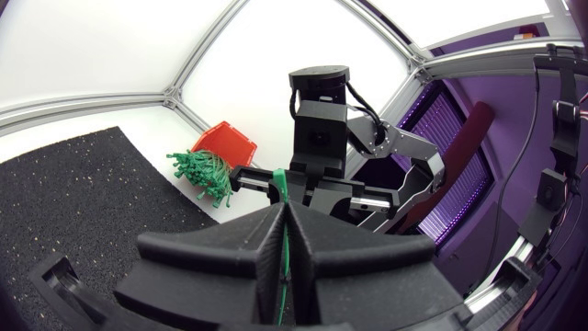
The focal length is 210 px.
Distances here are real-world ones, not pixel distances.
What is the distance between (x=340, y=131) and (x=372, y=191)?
6.5cm

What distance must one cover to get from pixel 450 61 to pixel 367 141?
0.529 meters

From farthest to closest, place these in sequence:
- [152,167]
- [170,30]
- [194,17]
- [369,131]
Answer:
[194,17] > [170,30] > [152,167] > [369,131]

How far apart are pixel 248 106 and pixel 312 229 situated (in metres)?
0.746

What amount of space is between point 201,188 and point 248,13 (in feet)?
2.164

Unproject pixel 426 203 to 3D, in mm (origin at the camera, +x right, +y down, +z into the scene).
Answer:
(1569, 596, 1871)

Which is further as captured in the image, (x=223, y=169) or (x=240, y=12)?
(x=240, y=12)

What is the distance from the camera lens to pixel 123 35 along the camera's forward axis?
34.8 cm

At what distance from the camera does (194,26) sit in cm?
59.3

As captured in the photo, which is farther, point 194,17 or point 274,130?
point 274,130

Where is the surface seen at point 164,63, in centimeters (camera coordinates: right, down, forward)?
(-42.7, -30.5, 60.6)

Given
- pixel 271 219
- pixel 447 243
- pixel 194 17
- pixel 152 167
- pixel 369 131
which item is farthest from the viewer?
pixel 447 243

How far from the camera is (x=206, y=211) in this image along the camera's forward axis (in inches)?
17.48

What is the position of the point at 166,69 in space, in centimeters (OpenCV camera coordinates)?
(-43.7, -29.6, 63.8)

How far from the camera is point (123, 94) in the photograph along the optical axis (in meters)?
0.484

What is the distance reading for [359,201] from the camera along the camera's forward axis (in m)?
0.173

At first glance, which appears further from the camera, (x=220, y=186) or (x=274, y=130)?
(x=274, y=130)

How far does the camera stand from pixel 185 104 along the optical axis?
776mm

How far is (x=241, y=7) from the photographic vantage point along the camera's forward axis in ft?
2.192

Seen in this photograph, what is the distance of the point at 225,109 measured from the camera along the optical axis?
0.774 meters

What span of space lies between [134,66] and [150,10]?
0.608 feet

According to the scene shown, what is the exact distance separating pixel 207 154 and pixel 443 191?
2.485m

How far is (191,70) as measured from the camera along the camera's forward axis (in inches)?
28.72
